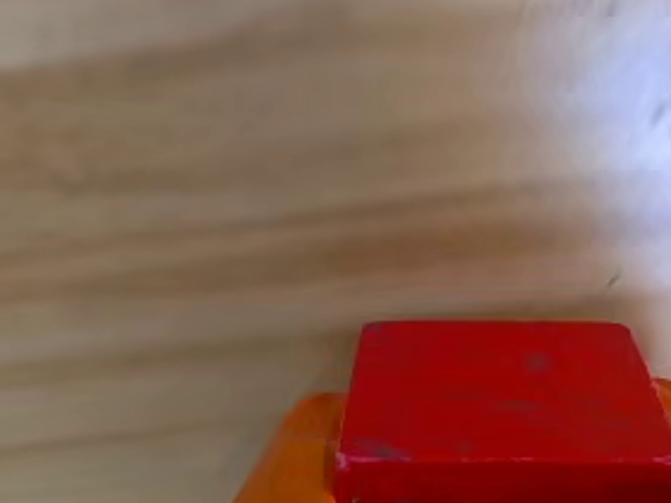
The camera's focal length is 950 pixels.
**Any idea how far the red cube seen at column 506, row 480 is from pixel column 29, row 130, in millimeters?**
~86 mm.

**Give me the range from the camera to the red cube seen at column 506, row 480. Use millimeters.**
~107 mm.

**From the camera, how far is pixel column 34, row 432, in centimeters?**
~16.0 cm.

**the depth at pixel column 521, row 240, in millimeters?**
~140 mm.

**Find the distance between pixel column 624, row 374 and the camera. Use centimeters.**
~12.4 cm.

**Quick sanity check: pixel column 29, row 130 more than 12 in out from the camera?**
No.

